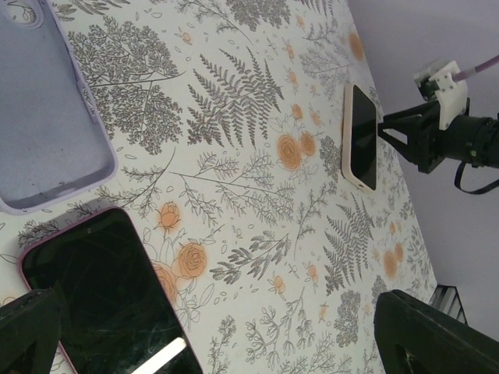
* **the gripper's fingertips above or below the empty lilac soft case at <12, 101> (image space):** below
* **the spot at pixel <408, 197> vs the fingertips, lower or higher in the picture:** higher
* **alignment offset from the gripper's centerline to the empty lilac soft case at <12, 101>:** left: 122 mm and up: 33 mm
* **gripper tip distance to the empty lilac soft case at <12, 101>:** 180 mm
